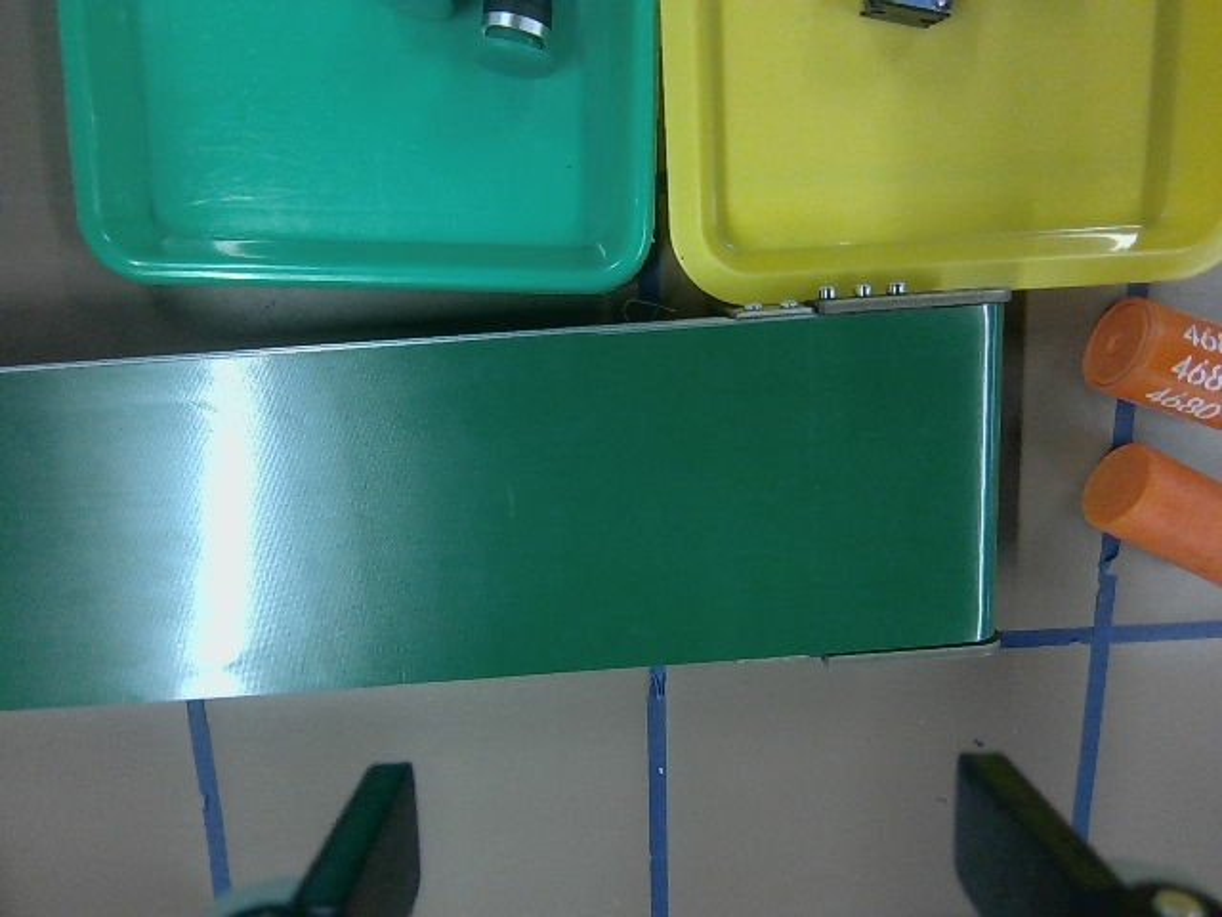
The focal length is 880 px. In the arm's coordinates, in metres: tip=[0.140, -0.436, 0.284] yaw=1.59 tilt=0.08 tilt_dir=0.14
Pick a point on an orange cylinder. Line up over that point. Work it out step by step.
Orange cylinder: at (1152, 501)
Spot straight below the gripper: (639, 506)
Offset right in the picture ~ 0.246 m
Offset up in the picture ~ -0.012 m
Picture right, in the arm's axes = (cos(yaw), sin(yaw)) = (cos(1.59), sin(1.59)) = (-0.019, 1.000)
Picture up, in the arm's axes = (-sin(yaw), cos(yaw)) = (-1.000, -0.019)
Move = offset right * picture right + offset up * picture up = 0.246 * (-0.019, 1.000) + (-0.012) * (-1.000, -0.019) = (0.007, 0.246) m
Target = tip + move = (0.140, -0.436) + (0.007, 0.246) = (0.147, -0.190) m
Length of the move = sqrt(0.007**2 + 0.246**2) = 0.246 m
Lined up before the move (within 0.02 m)? 0.246 >= 0.02, so no
